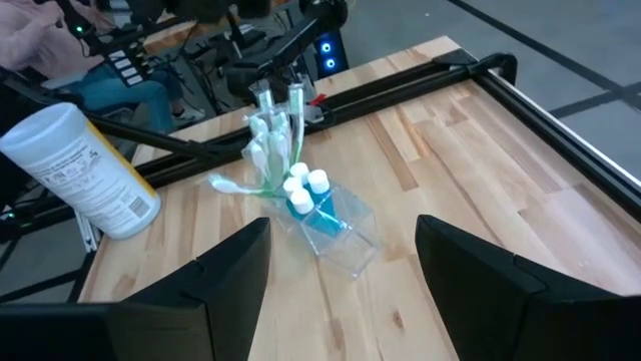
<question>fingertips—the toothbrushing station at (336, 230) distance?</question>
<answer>Close to 321 millimeters.</answer>
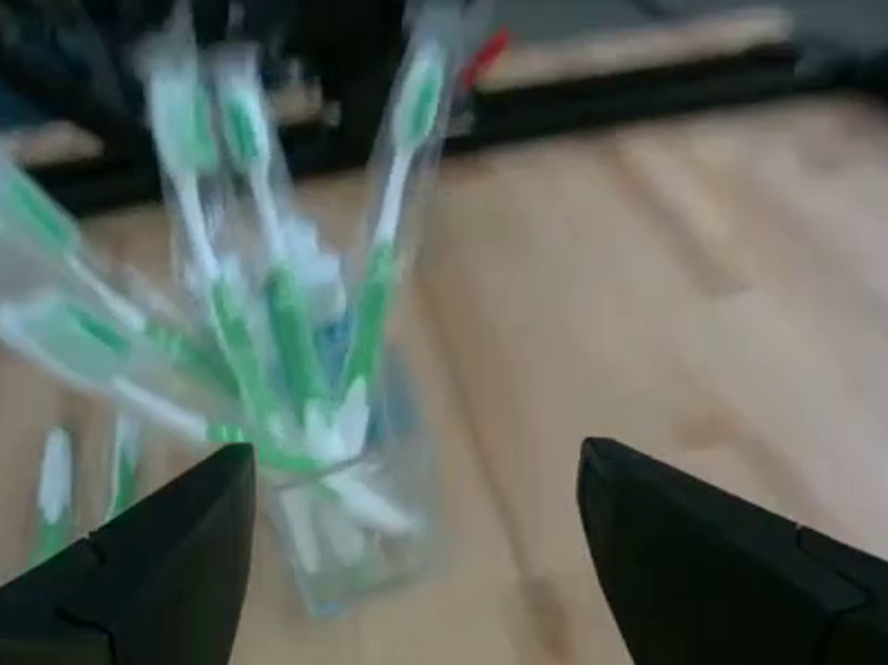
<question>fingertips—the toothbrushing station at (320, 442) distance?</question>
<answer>Close to 131 millimeters.</answer>
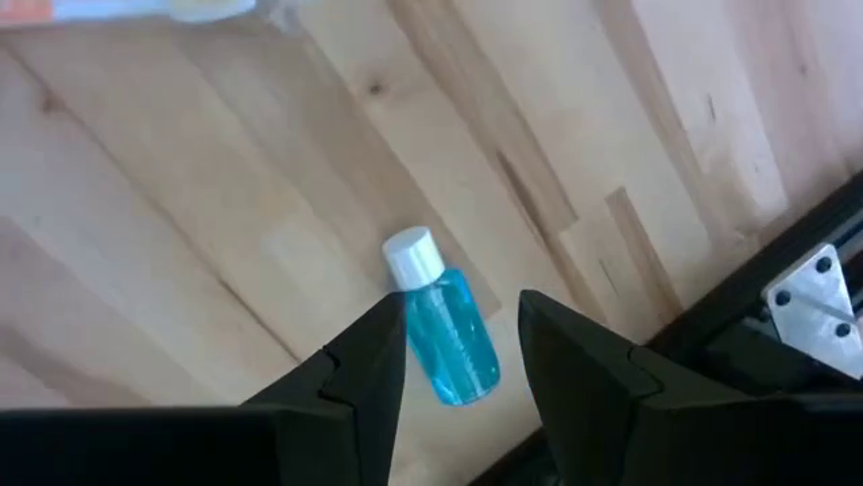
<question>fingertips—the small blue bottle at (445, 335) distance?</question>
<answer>Close to 96 millimeters.</answer>
